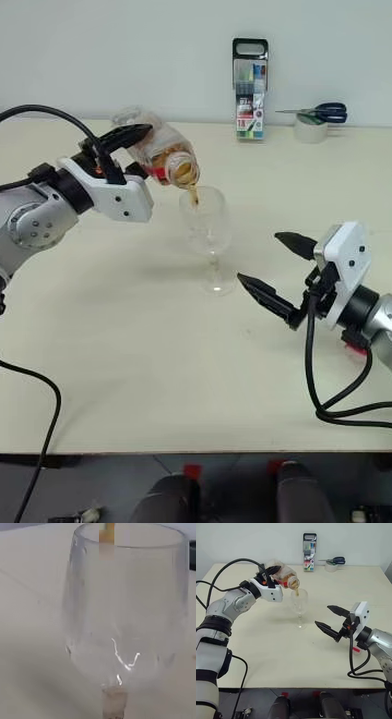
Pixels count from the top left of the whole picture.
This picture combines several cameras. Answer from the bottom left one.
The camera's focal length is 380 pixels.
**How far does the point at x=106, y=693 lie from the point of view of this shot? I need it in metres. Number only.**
0.240

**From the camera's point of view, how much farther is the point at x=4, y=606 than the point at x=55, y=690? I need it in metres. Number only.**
0.147

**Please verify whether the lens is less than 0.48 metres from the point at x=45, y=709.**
yes

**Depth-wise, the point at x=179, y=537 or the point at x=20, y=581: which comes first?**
point at x=179, y=537

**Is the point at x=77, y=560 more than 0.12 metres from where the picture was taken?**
yes

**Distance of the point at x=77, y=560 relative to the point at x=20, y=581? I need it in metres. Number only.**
0.383

